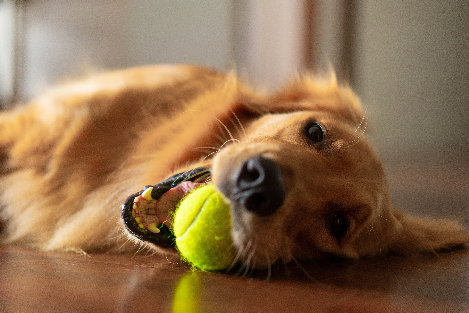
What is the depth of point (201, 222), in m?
0.529
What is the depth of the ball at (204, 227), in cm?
56.2
